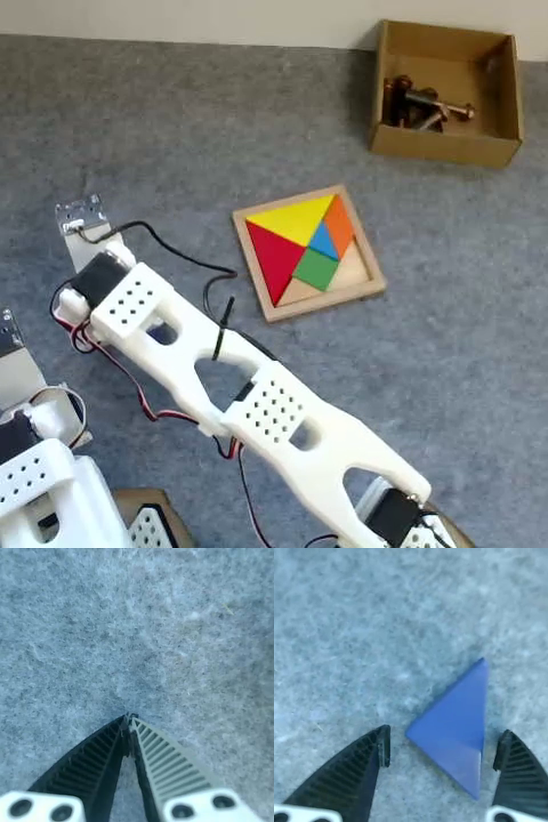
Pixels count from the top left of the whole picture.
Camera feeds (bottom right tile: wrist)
What is the direct line distance between the loose blue triangle @ [455, 725] and pixel [505, 734]?
=> 0.023 m
What is the direct line distance between pixel [344, 703] and pixel [545, 644]?
=> 0.091 m
What is the direct line distance between pixel [286, 723] and pixel [437, 783]?
=> 0.080 m
What is the direct line distance between pixel [349, 628] and pixel [498, 648]?
=> 0.064 m
What's the z-distance of the loose blue triangle @ [455, 725] from the camera?
=> 0.109 m
Please report the distance between the lens and pixel [349, 628].
=> 0.112 m
Is the separation between pixel [286, 723] and the camera under 0.095 m? (yes/no)
=> no
